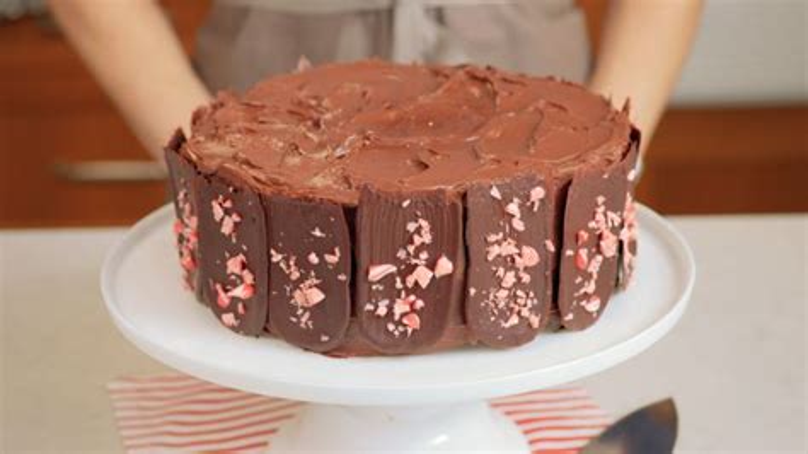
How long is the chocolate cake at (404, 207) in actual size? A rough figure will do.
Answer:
24 cm
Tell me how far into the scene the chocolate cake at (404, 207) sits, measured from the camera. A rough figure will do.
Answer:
103 cm
